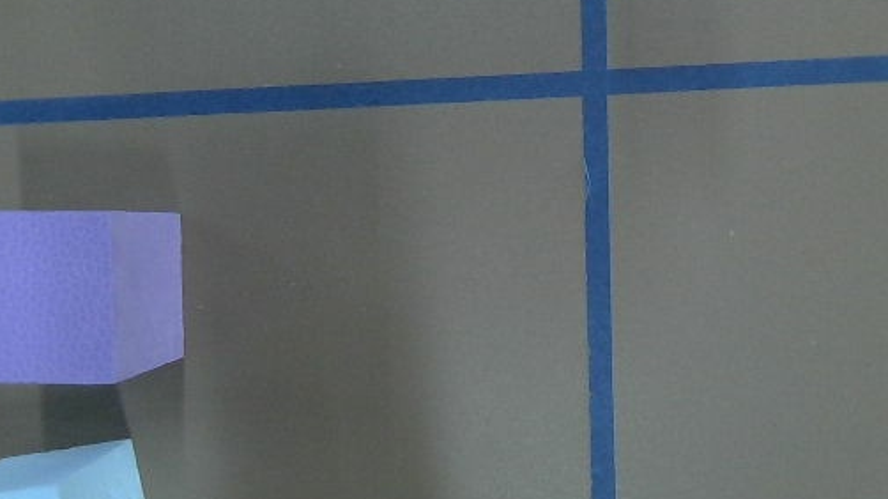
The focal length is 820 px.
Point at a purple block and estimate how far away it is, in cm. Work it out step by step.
Location: (62, 298)
Edges: (63, 211), (63, 383)
Span in pixels = 383 - 211 = 172 px
Actual span ≈ 6.0 cm
Distance = focal length × actual span / span in pixels = 820 × 6.0 / 172 = 28.6 cm
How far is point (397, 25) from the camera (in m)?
0.33
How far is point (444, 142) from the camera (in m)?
0.33
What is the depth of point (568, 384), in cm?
33.9
